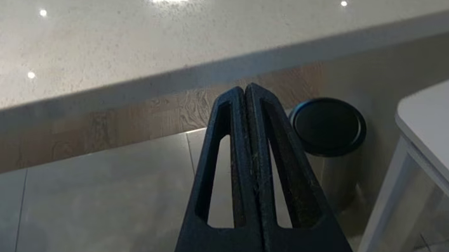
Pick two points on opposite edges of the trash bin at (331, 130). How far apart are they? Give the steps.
True span ≈ 24.9 cm
Edge pixels: (316, 98), (356, 182)
Span in pixels = √((356 − 316)² + (182 − 98)²) = 93 px
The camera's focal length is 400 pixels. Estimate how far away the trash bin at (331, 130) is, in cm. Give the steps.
Distance from the camera = focal length × true span / span in pixels = 400 × 24.9 / 93 = 107.1 cm
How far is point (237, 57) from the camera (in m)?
0.456
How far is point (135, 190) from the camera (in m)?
1.281
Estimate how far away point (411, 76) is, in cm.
77.4
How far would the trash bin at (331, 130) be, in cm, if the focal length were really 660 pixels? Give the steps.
Distance from the camera = focal length × true span / span in pixels = 660 × 24.9 / 93 = 176.7 cm
